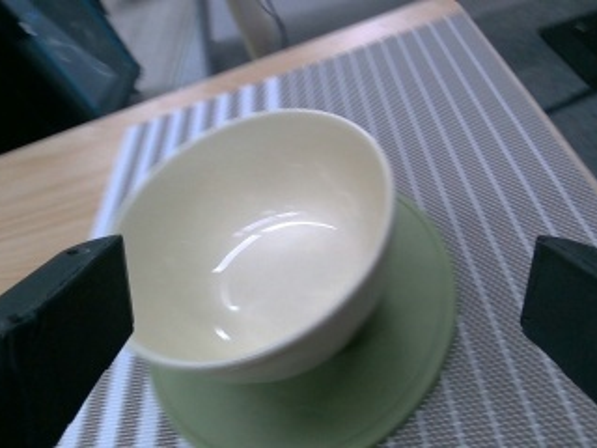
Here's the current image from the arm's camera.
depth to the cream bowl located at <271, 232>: 22.3 cm
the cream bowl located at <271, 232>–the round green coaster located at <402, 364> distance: 9.6 cm
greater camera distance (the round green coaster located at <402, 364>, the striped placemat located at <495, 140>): The striped placemat
